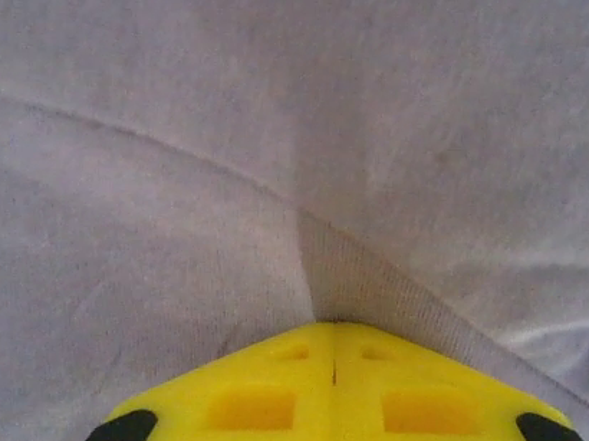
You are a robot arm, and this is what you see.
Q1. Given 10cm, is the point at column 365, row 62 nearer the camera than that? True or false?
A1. True

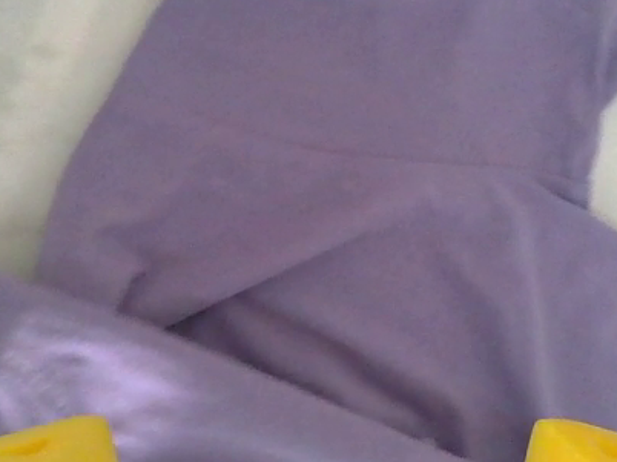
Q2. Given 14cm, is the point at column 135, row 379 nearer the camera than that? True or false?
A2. False

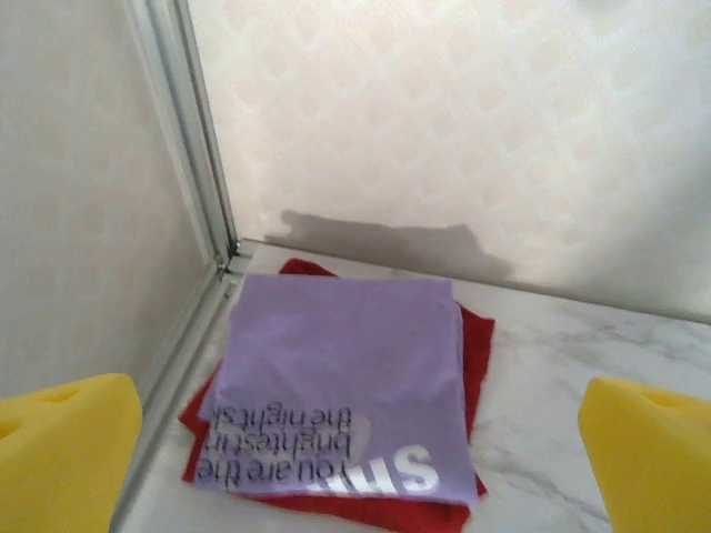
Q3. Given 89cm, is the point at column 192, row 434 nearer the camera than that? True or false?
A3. True

